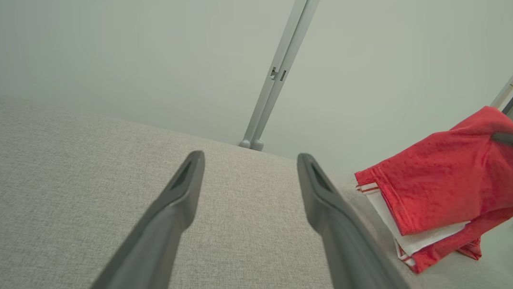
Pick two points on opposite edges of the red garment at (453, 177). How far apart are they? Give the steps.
Physical size ≈ 14.6 cm
Endpoints: (432, 134), (482, 233)
Size in pixels = √((482 - 432)² + (233 - 134)²) = 111 px
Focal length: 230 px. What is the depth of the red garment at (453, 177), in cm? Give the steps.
Distance = focal length × physical size / size in pixels = 230 × 14.6 / 111 = 30.3 cm
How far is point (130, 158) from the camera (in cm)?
31.1
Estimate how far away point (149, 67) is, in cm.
62.7
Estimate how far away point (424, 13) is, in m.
0.70
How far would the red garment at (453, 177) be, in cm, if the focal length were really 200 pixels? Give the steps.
Distance = focal length × physical size / size in pixels = 200 × 14.6 / 111 = 26.3 cm
